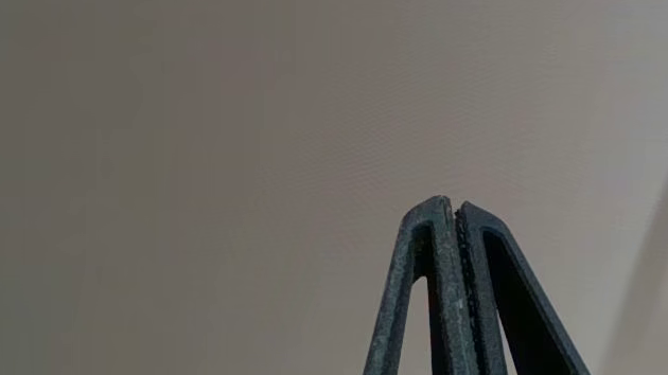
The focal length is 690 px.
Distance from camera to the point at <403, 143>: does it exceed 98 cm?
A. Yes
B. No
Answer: B
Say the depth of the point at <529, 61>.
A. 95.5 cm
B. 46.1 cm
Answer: B
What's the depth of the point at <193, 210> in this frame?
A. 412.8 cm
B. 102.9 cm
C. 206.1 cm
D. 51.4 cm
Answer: D
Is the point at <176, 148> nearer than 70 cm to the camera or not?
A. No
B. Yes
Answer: B
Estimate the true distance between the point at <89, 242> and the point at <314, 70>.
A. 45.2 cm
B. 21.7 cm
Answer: B
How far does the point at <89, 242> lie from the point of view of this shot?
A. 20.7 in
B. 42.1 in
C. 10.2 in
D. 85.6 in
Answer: A
